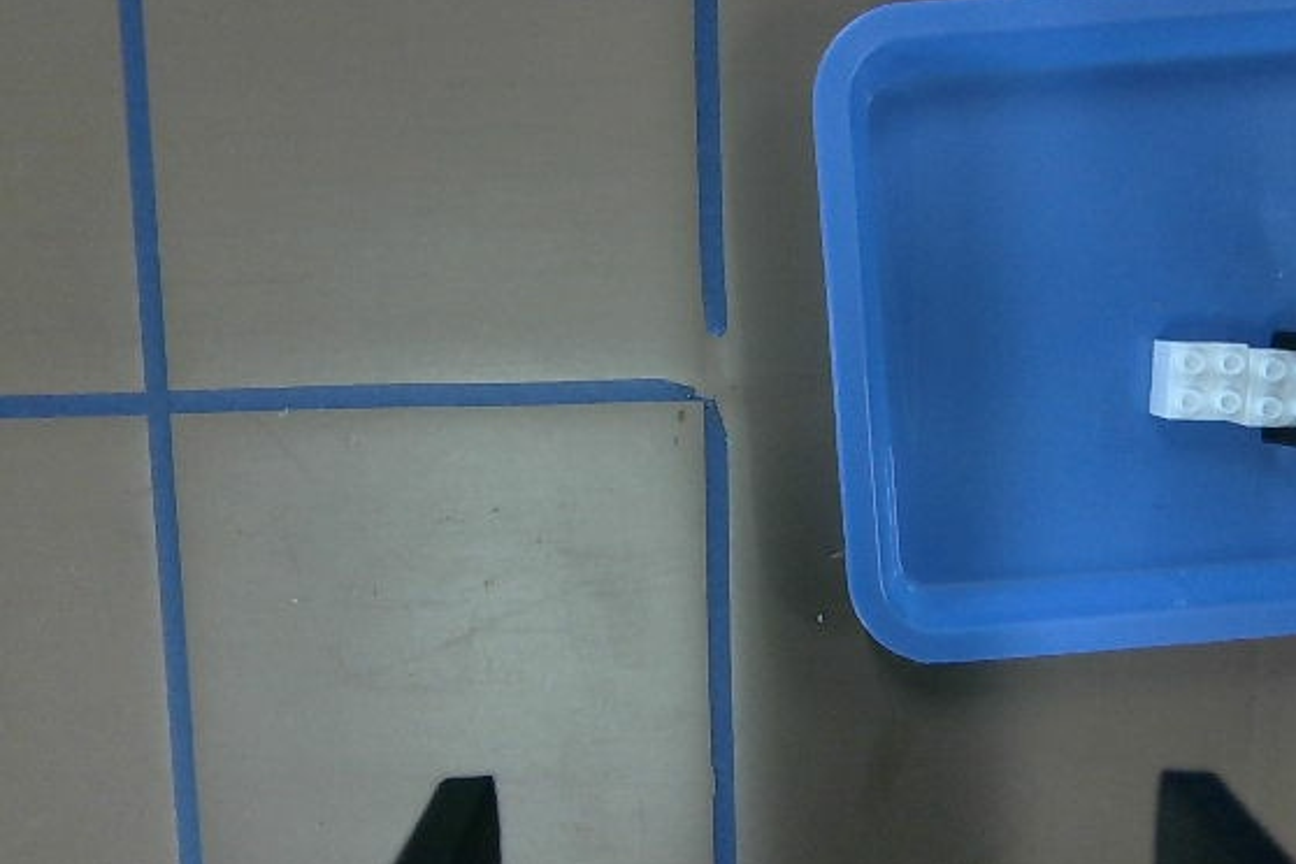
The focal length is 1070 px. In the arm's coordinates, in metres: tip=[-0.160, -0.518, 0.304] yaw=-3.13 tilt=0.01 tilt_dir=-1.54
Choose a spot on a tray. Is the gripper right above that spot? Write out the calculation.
Tray: pixel (1025, 186)
Going straight down, the gripper lands at: (778, 463)
Error right in the image ~ 0.105 m
Error up in the image ~ 0.118 m
Image right, in the arm's axes = (cos(yaw), sin(yaw)) = (cos(-3.13), sin(-3.13)) = (-1.000, -0.012)
Image up, in the arm's axes = (-sin(yaw), cos(yaw)) = (0.012, -1.000)
Move = error right * image right + error up * image up = 0.105 * (-1.000, -0.012) + 0.118 * (0.012, -1.000) = (-0.104, -0.119) m
New position = tip + move = (-0.160, -0.518) + (-0.104, -0.119) = (-0.264, -0.637) m
Distance to move = sqrt((-0.104)**2 + (-0.119)**2) = 0.158 m
Lined up (within 0.02 m)? 0.158 >= 0.02, so no
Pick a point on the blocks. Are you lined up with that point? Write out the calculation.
Blocks: pixel (1239, 379)
Going straight down, the gripper lands at: (778, 463)
Error right in the image ~ 0.189 m
Error up in the image ~ 0.037 m
Image right, in the arm's axes = (cos(yaw), sin(yaw)) = (cos(-3.13), sin(-3.13)) = (-1.000, -0.012)
Image up, in the arm's axes = (-sin(yaw), cos(yaw)) = (0.012, -1.000)
Move = error right * image right + error up * image up = 0.189 * (-1.000, -0.012) + 0.037 * (0.012, -1.000) = (-0.189, -0.039) m
New position = tip + move = (-0.160, -0.518) + (-0.189, -0.039) = (-0.349, -0.557) m
Distance to move = sqrt((-0.189)**2 + (-0.039)**2) = 0.193 m
Lined up (within 0.02 m)? 0.193 >= 0.02, so no
